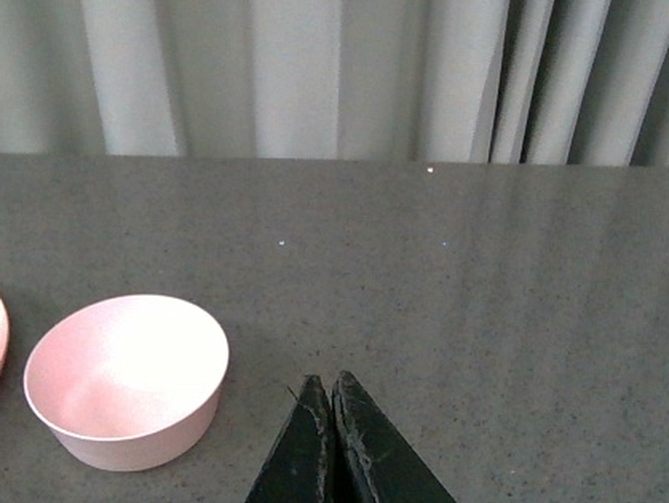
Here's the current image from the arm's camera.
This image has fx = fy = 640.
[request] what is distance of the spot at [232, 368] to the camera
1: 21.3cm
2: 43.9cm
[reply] 2
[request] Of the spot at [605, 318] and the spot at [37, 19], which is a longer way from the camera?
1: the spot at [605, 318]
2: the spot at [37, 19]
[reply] 2
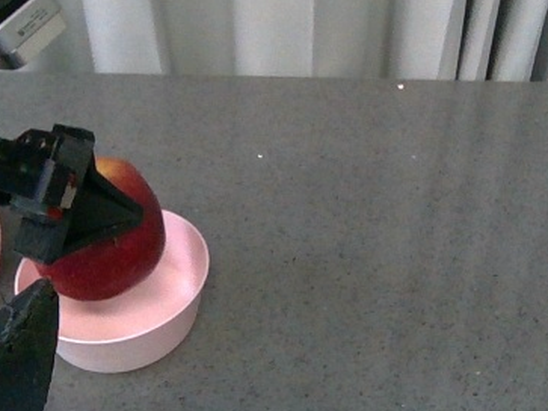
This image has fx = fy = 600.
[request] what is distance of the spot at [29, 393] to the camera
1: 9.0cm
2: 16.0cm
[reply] 1
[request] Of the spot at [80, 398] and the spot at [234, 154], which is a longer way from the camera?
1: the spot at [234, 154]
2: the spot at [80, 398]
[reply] 1
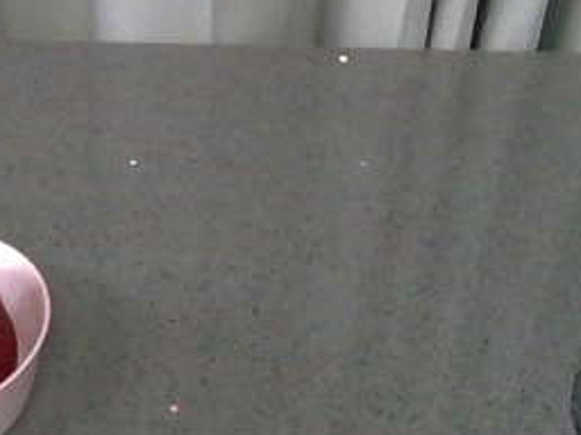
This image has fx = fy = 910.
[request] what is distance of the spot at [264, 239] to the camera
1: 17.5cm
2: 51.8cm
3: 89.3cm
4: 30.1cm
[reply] 2
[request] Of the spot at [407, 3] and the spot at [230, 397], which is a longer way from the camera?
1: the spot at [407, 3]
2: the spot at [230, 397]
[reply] 1
